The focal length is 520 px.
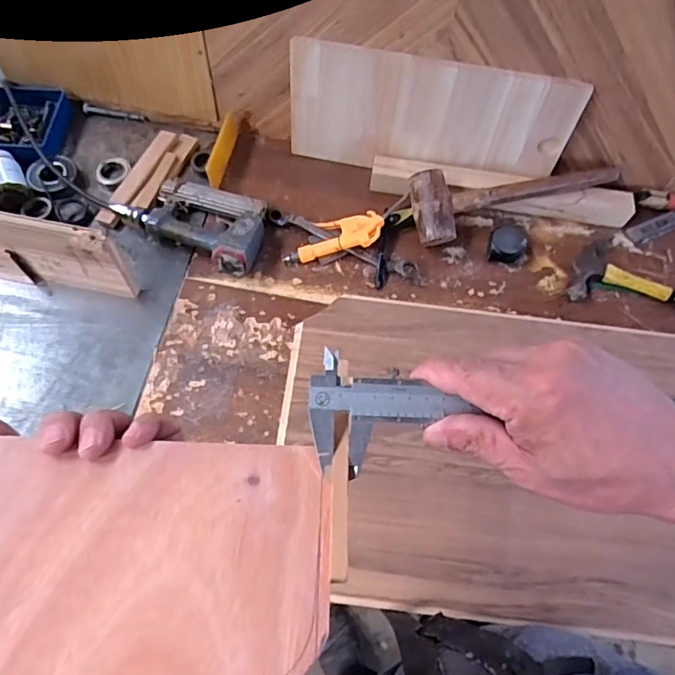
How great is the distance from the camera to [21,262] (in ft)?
2.35

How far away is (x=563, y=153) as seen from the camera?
2.687 ft

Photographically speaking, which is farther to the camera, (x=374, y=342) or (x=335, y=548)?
(x=374, y=342)

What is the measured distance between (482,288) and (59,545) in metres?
0.66

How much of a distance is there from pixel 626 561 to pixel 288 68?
0.80m

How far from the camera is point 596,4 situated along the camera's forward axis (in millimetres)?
618

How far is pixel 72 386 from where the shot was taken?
702mm

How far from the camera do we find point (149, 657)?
248 millimetres

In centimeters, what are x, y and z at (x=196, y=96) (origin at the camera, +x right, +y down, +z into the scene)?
(-23.0, -39.3, 84.9)

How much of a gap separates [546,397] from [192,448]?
0.20m

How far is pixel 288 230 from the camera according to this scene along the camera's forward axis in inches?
32.11

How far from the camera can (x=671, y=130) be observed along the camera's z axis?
0.74 metres

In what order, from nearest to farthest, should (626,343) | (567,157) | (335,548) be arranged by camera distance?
(335,548) < (626,343) < (567,157)

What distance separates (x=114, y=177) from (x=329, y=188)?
35.1cm

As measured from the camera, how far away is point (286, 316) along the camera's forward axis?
0.76m

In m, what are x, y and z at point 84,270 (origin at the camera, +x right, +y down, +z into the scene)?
(-0.347, -0.093, 0.713)

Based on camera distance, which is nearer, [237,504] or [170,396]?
[237,504]

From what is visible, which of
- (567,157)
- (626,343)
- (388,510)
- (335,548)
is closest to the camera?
(335,548)

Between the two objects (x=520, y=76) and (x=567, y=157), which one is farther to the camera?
(x=567, y=157)

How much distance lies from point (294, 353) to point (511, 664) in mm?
445

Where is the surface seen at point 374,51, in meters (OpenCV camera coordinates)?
(0.050, -0.394, 0.716)

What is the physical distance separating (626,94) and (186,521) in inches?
30.52

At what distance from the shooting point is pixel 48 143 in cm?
85.7
